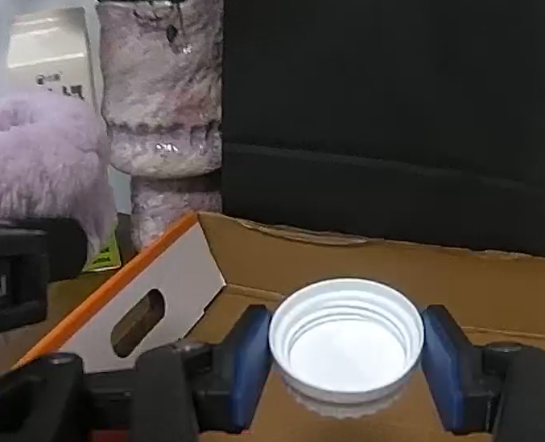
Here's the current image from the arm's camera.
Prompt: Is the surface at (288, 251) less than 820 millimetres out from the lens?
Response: yes

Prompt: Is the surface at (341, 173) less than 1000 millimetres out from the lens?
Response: yes

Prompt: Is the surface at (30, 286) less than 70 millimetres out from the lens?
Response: no

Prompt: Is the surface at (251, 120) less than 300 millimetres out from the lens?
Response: no

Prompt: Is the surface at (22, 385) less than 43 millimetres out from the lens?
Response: no

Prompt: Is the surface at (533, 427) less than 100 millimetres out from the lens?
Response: yes

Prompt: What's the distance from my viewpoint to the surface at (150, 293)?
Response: Approximately 421 millimetres.

